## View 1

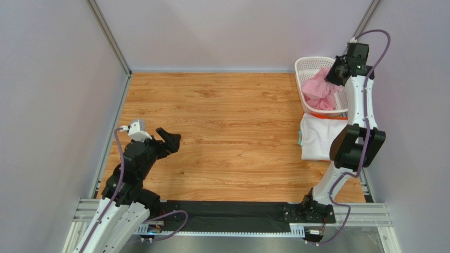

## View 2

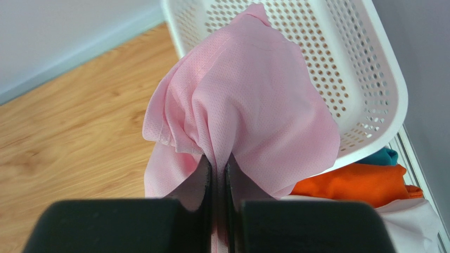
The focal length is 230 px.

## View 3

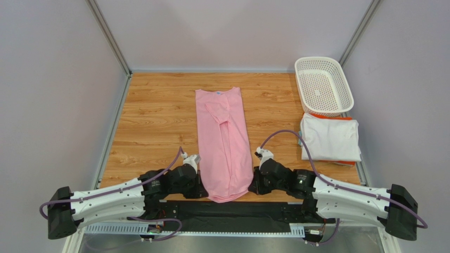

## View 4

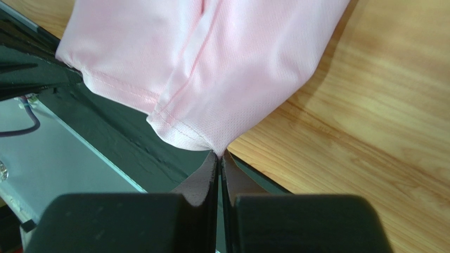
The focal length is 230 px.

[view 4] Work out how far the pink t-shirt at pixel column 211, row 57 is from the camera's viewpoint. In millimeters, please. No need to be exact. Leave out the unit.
176
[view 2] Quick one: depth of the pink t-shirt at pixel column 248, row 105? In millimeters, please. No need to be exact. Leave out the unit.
126
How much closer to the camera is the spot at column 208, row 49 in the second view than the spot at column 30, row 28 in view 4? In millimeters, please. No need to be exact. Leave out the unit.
185
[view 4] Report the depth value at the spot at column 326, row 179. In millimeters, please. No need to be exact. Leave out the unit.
174
